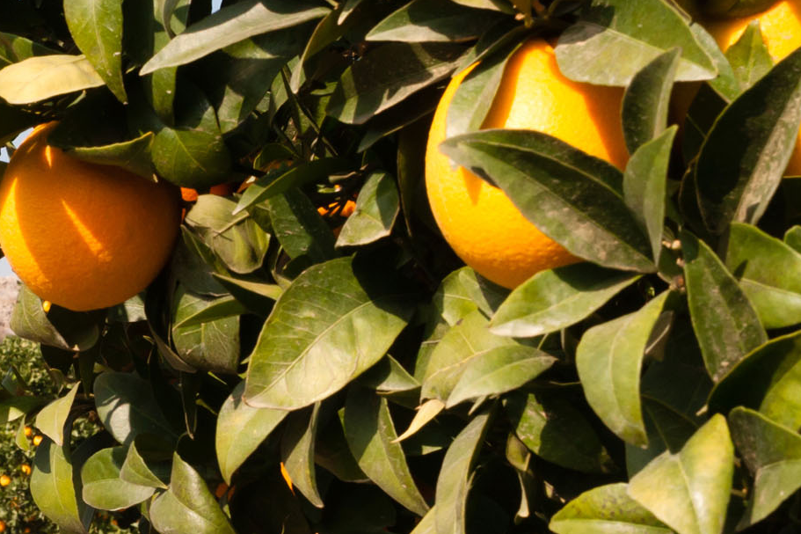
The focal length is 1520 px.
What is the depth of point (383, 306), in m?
0.63
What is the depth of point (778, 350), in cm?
47.0
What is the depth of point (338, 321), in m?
0.62
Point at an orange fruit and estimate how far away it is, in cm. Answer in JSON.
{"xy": [484, 202], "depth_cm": 52.9}
